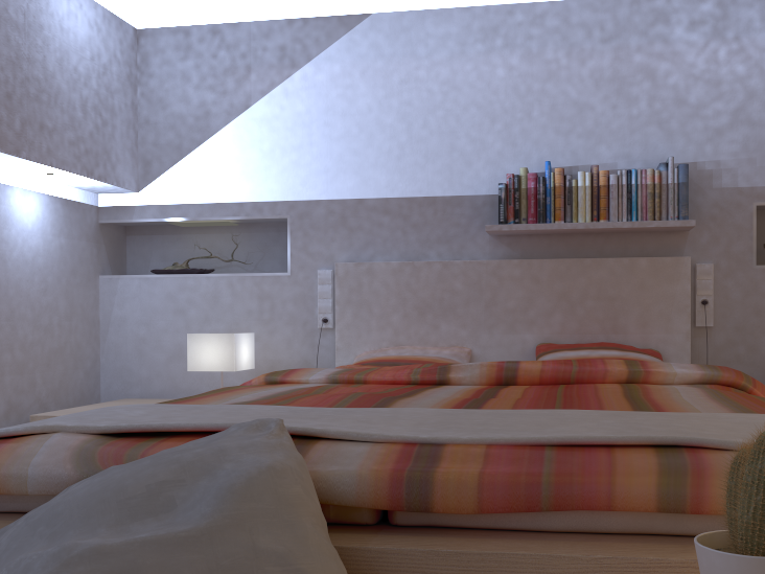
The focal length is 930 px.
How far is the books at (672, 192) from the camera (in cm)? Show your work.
Edge pixels: (672, 157), (674, 219)
True size ≈ 27.9 cm
Size in pixels = √((674 - 672)² + (219 - 157)²) = 62 px
Distance from the camera = focal length · true size / size in pixels = 930 · 27.9 / 62 = 418.5 cm
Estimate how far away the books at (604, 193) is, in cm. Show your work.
Edge pixels: (600, 166), (600, 220)
True size ≈ 24.8 cm
Size in pixels = 220 - 166 = 54 px
Distance from the camera = focal length · true size / size in pixels = 930 · 24.8 / 54 = 427.1 cm
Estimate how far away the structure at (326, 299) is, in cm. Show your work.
Edge pixels: (324, 269), (325, 328)
True size ≈ 29.2 cm
Size in pixels = √((325 - 324)² + (328 - 269)²) = 59 px
Distance from the camera = focal length · true size / size in pixels = 930 · 29.2 / 59 = 460.3 cm
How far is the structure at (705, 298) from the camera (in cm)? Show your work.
Edge pixels: (704, 263), (704, 326)
True size ≈ 28.9 cm
Size in pixels = 326 - 263 = 63 px
Distance from the camera = focal length · true size / size in pixels = 930 · 28.9 / 63 = 426.6 cm
